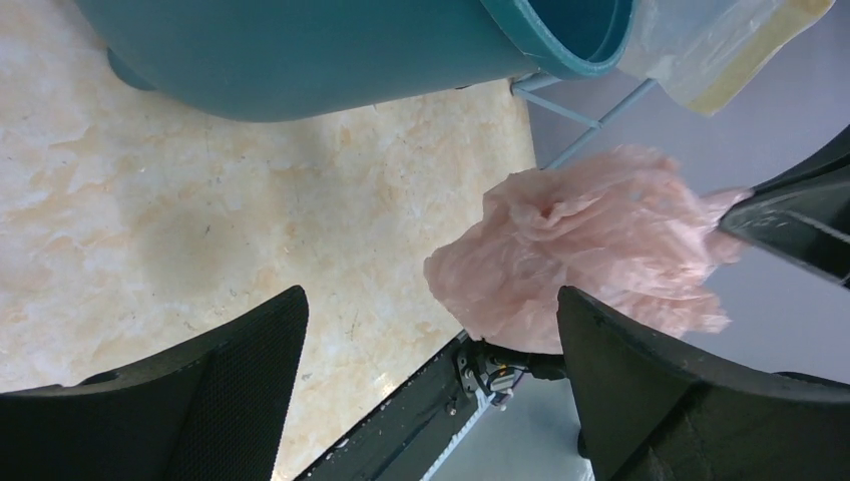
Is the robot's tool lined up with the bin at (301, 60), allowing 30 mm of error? No.
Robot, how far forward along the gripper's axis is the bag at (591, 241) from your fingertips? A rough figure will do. ~64 mm.
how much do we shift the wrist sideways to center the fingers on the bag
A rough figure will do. Right: 83 mm.
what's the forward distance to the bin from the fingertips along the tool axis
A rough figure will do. ~107 mm.
